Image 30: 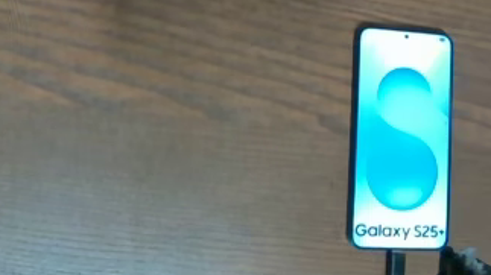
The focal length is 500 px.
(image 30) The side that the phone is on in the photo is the right.
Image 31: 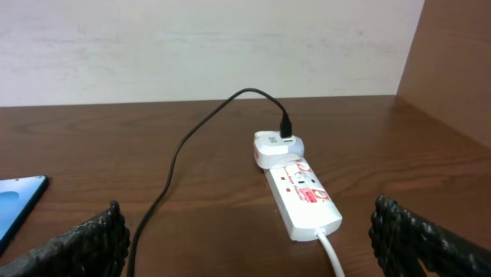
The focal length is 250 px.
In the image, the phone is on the left.
